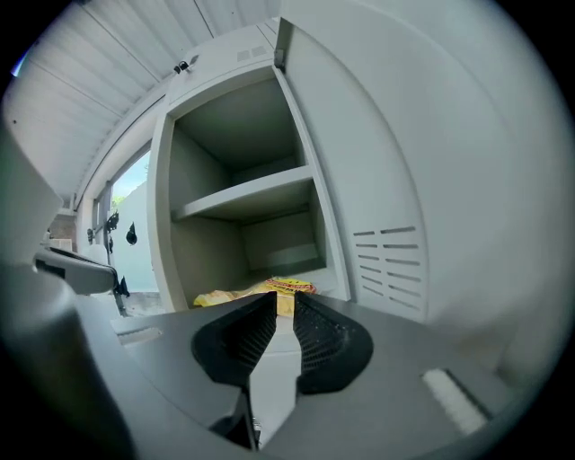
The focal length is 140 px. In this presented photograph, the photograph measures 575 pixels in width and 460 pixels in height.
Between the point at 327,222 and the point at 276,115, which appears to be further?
the point at 276,115

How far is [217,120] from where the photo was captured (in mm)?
267

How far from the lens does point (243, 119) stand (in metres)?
0.29

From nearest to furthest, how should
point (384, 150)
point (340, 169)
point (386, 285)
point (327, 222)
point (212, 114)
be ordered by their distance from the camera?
point (384, 150), point (386, 285), point (340, 169), point (327, 222), point (212, 114)

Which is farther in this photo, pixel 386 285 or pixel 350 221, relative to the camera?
pixel 350 221

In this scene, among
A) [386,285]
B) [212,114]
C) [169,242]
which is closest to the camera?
[386,285]

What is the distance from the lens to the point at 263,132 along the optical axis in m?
0.37

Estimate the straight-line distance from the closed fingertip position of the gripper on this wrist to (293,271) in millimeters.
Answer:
327

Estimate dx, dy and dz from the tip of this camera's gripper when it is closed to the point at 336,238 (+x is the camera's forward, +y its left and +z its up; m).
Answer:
(0.030, -0.060, 0.042)

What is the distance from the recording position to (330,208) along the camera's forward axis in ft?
0.46

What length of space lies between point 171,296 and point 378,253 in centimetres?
27.2

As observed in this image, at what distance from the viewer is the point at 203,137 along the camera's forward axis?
31.1 centimetres

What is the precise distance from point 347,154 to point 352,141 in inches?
0.57

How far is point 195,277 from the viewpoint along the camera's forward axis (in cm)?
24.1

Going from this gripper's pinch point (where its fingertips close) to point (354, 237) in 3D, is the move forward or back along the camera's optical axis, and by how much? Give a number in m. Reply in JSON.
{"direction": "forward", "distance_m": 0.020}

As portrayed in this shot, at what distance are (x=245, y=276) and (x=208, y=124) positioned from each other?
0.49 metres

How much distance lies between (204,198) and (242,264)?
1.097 ft

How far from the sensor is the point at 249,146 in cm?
42.1

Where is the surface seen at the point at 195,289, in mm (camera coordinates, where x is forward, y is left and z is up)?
(229, 182, -124)

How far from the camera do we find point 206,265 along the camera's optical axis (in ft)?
0.94

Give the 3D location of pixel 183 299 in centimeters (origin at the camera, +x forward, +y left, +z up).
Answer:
(17.7, 16.8, -11.8)

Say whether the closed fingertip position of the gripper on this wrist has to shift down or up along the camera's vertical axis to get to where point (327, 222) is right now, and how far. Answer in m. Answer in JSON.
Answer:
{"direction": "up", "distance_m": 0.059}

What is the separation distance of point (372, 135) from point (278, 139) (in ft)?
1.44

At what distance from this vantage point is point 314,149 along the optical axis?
0.14 meters

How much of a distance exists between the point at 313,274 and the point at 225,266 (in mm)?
250

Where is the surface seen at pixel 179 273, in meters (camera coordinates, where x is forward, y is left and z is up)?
(0.202, 0.194, -0.083)

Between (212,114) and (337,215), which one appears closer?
(337,215)
